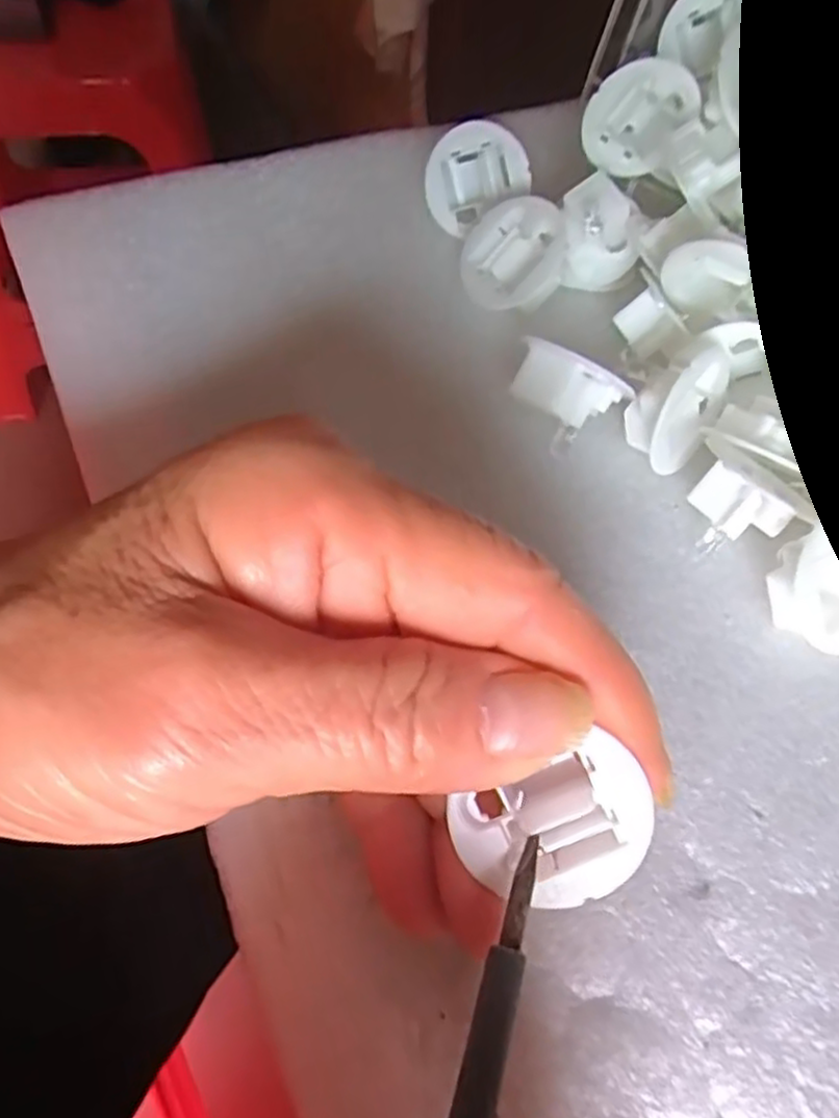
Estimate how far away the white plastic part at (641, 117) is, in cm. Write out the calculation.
Edges: (675, 62), (599, 170)
Physical size ~ 3.9 cm
Size in pixels = sqrt((675 - 599)**2 + (170 - 62)**2) = 132 px
Focal length ~ 760 px
Depth = focal length * physical size / size in pixels = 760 * 3.9 / 132 = 22.5 cm
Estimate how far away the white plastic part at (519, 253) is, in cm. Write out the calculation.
Edges: (514, 197), (514, 309)
Physical size ~ 3.3 cm
Size in pixels = 309 - 197 = 112 px
Depth = focal length * physical size / size in pixels = 760 * 3.3 / 112 = 22.4 cm
